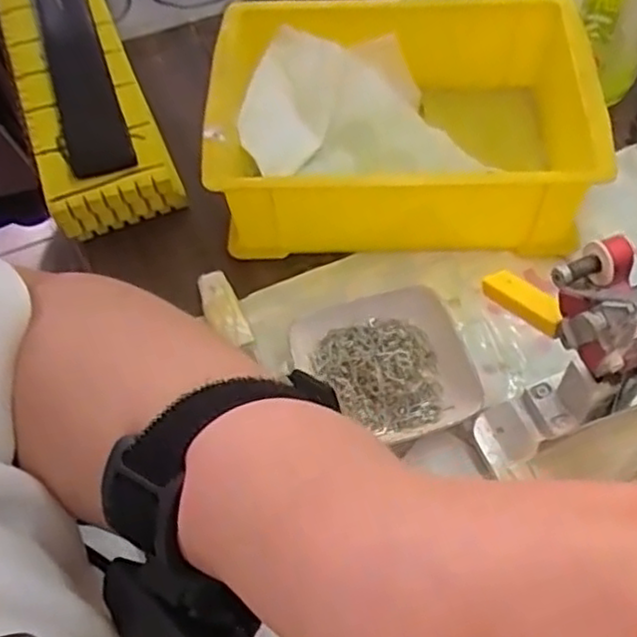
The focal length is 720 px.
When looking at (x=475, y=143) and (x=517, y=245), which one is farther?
(x=475, y=143)

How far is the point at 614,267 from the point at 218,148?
0.272 metres

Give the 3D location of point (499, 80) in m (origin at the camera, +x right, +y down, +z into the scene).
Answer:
(0.144, -0.187, 0.581)

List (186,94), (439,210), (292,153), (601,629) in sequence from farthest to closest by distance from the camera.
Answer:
1. (186,94)
2. (292,153)
3. (439,210)
4. (601,629)

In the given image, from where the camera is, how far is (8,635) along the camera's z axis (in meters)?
0.205

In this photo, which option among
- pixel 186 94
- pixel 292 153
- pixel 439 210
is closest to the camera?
pixel 439 210

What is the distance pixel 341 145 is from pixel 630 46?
0.215 metres

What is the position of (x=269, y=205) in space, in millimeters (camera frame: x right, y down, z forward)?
(-29, -68, 446)

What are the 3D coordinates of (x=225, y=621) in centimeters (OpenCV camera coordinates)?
(-2.9, 9.4, 21.6)

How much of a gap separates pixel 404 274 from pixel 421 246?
2.5cm

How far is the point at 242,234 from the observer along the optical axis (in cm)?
46.9

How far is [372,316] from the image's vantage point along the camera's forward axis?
44.7cm

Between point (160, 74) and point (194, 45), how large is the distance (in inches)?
1.53

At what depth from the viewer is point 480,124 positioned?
0.583m

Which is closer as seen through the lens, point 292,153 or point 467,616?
point 467,616

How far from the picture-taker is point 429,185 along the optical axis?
0.428 metres

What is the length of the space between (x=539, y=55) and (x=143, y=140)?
0.298 meters

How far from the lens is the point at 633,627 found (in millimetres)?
107

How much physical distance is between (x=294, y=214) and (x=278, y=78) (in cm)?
13.6

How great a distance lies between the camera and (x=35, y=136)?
51.3cm

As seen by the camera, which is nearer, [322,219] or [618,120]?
[322,219]

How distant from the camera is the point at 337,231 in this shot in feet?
1.540

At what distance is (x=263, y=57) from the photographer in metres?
0.525
